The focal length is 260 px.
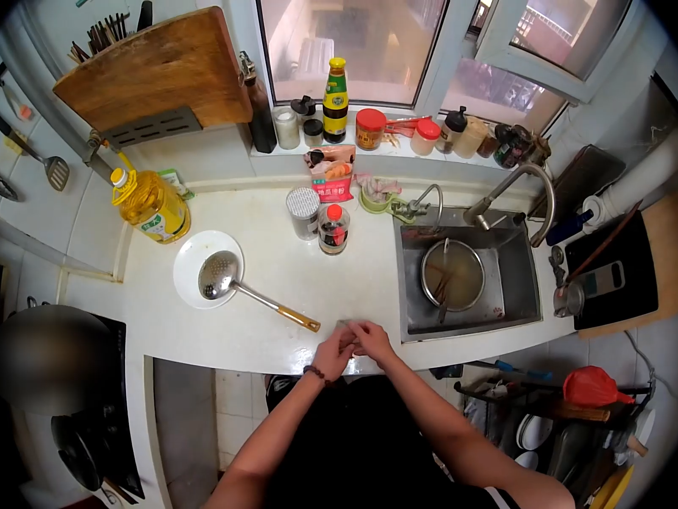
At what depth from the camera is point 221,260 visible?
70.2cm

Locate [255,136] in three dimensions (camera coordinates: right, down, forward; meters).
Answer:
(-0.225, -0.317, 0.626)

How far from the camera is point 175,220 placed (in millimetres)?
670

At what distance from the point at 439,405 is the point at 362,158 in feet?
2.165

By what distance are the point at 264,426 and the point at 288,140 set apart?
68.5cm

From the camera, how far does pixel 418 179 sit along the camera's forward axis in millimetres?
775

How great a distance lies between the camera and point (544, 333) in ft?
2.436

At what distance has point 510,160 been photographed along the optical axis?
2.268 feet

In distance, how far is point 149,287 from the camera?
69.2cm

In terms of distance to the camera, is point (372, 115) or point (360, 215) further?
point (360, 215)

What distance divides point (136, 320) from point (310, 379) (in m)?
0.670

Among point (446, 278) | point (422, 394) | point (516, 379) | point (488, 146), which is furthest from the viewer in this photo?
point (516, 379)

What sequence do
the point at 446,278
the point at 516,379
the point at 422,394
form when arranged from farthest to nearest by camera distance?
the point at 516,379 → the point at 446,278 → the point at 422,394

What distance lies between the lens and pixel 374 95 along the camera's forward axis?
0.866 meters

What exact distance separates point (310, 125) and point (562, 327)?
46.16 inches

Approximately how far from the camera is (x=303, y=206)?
63.4 centimetres

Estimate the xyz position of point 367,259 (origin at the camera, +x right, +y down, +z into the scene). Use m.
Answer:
(0.085, 0.014, 0.785)

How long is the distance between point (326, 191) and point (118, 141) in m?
0.609

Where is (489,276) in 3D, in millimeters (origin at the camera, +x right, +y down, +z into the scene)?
(651, 98, 987)

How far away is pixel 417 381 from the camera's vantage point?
44.9 centimetres

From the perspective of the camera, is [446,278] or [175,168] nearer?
[175,168]

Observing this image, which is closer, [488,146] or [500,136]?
[500,136]

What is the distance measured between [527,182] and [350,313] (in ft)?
2.724
